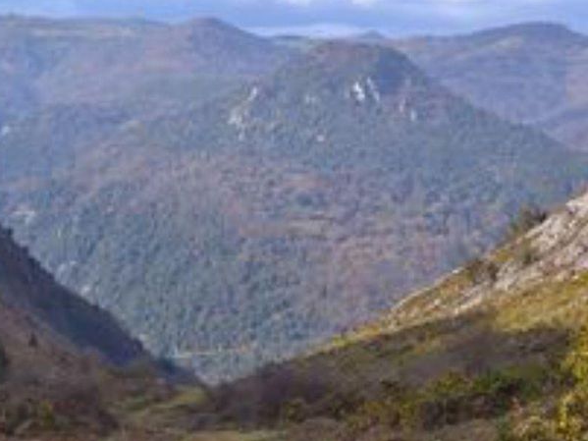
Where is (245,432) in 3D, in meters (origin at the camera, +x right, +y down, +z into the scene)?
(-2.72, 12.05, 75.20)

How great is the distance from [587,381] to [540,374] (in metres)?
27.1

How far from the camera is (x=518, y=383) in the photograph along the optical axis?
5345 cm

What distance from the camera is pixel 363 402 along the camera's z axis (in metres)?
69.8

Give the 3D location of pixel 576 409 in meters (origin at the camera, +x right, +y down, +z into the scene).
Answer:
(5.61, 3.75, 25.83)

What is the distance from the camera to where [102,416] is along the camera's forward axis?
62.0 meters

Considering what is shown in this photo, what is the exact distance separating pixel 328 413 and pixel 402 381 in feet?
15.4

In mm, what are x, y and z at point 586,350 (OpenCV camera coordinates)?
(6014, 2668, 26744)

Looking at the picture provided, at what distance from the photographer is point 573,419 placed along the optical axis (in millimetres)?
24724

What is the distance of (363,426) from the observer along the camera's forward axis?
58693 mm

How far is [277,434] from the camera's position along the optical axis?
67.7 metres

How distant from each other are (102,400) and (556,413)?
48872 millimetres

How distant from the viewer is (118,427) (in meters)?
62.1

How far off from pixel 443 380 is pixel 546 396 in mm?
13877

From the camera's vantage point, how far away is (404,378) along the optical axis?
7859cm

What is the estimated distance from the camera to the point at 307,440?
199 feet
